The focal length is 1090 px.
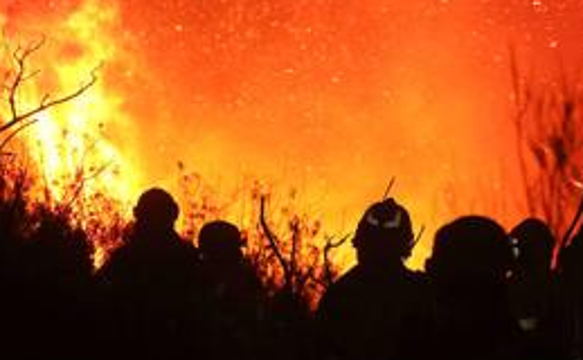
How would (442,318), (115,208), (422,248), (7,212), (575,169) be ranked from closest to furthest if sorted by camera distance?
(442,318) → (7,212) → (575,169) → (115,208) → (422,248)

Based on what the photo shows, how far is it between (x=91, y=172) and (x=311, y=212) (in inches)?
187

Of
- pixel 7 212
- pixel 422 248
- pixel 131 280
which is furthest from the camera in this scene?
pixel 422 248

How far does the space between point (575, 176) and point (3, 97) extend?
385 inches

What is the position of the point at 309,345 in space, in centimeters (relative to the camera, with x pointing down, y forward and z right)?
(89, 589, 10)

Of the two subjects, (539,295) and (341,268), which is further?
(341,268)

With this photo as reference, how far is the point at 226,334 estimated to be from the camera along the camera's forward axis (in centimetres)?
873

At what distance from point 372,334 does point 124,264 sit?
303 cm

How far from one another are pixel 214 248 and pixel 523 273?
278 cm

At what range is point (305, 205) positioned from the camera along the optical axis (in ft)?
74.4

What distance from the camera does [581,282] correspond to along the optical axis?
19.9 feet

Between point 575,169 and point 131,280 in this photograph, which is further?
point 575,169

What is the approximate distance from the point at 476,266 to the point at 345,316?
82.5 inches

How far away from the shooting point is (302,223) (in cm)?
2029

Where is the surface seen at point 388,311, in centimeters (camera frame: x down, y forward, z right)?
(69, 567, 51)

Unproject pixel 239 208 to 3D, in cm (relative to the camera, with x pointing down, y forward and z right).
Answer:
(60, 2359, -109)

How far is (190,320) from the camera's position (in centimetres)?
804

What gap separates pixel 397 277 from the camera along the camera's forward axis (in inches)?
229

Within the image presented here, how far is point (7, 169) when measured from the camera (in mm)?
15932

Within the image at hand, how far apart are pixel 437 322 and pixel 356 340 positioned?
1971mm

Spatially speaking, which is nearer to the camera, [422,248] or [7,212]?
[7,212]

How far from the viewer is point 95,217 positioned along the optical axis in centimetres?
1961

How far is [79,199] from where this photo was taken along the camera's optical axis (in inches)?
770
